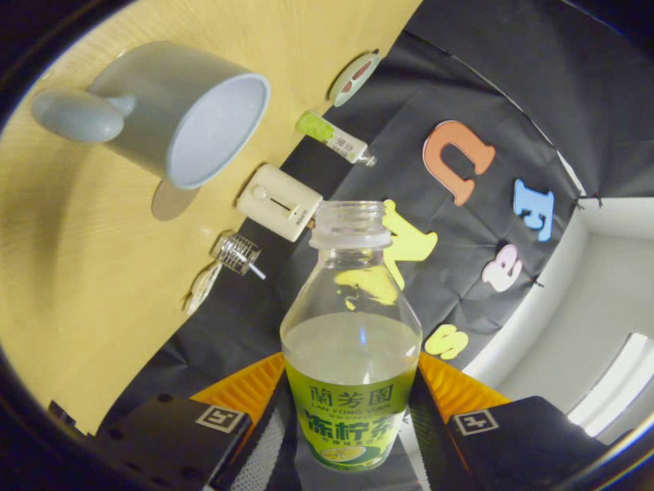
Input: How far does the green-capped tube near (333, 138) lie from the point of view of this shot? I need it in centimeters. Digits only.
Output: 51.7
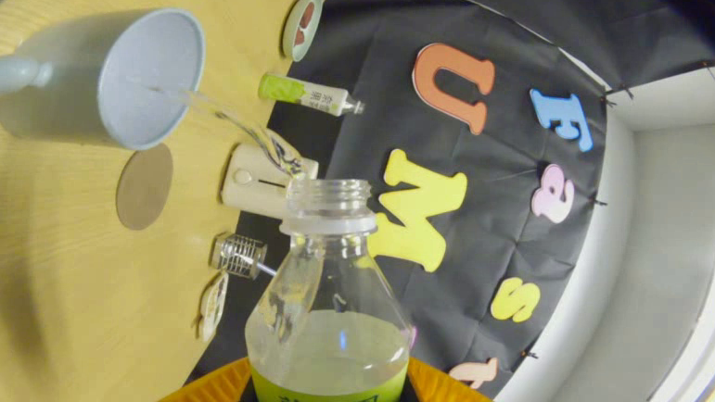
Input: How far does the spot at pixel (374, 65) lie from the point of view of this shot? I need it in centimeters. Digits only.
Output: 78.5
